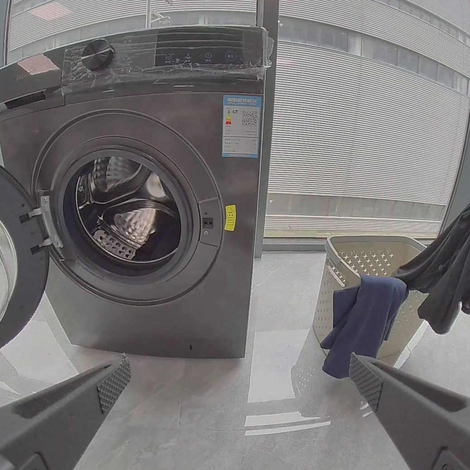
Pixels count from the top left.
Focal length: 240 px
Quick check: how far is the blue-and-white label at (242, 110) from the beige laundry basket at (351, 255)?
Options: 605 mm | 1257 mm
605 mm
Before I pick it up, is the blue-and-white label wider than 40 mm?
Options: No | Yes
Yes
what is distance of the blue garment to the camera
Options: 172 mm | 507 mm | 295 mm
507 mm
Of the beige laundry basket and the blue-and-white label, which sits deeper in the scene?
Options: the beige laundry basket | the blue-and-white label
the beige laundry basket
